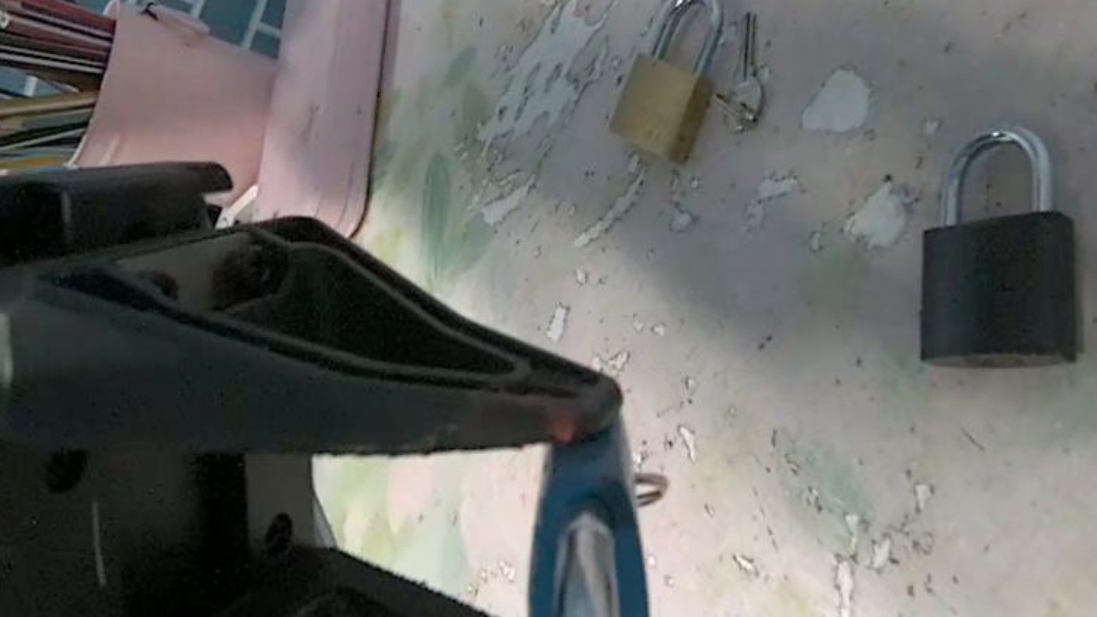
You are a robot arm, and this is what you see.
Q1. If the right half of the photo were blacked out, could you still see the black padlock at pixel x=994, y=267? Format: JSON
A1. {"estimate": "no"}

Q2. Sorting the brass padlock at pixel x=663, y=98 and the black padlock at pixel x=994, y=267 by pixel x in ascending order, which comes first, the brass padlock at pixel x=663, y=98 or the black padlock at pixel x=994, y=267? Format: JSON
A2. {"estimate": "the brass padlock"}

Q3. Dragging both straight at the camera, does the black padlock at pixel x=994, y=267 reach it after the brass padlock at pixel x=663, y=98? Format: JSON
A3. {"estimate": "no"}

